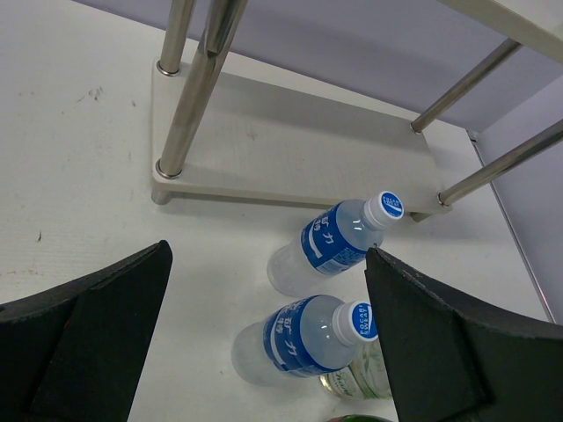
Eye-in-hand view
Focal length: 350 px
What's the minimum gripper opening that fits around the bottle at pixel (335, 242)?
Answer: 6.1 centimeters
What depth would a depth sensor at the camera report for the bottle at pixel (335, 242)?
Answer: 34.3 centimeters
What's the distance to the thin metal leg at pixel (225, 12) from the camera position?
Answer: 22.8 centimeters
